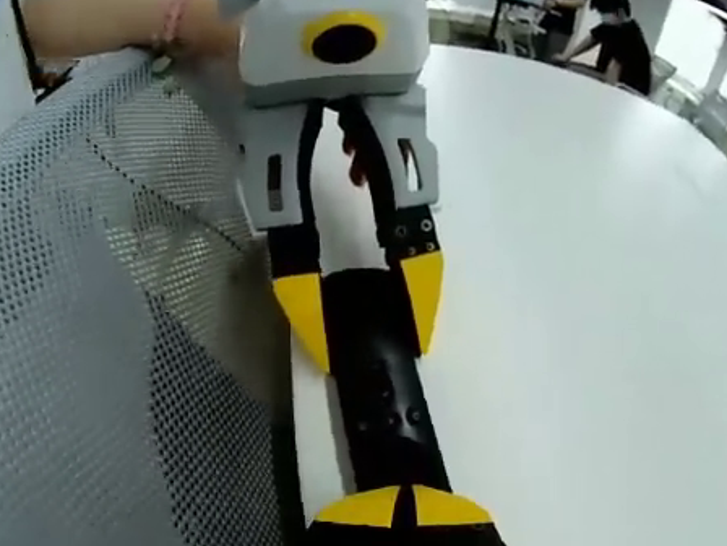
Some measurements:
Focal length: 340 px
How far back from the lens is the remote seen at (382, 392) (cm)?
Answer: 13.6 cm
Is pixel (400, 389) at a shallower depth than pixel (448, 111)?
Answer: yes
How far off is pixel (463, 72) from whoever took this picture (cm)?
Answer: 49.4 cm
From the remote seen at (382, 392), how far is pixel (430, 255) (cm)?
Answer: 6.4 cm
